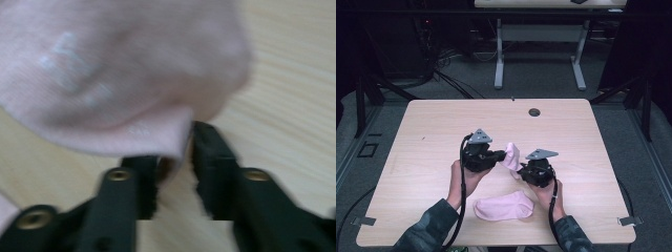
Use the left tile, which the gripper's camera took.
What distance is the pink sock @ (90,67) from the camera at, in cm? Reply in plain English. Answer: The pink sock @ (90,67) is at a depth of 7.2 centimeters.
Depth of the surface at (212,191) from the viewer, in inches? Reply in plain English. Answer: The range from the camera to the surface at (212,191) is 3.1 inches.
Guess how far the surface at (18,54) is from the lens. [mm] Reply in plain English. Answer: In camera coordinates, the surface at (18,54) has a depth of 68 millimeters.
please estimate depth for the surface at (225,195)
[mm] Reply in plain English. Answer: In camera coordinates, the surface at (225,195) has a depth of 80 millimeters.
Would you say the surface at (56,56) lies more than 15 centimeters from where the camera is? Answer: No
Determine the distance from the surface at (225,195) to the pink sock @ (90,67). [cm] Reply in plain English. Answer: Straight-line distance, the surface at (225,195) to the pink sock @ (90,67): 6.2 centimeters.
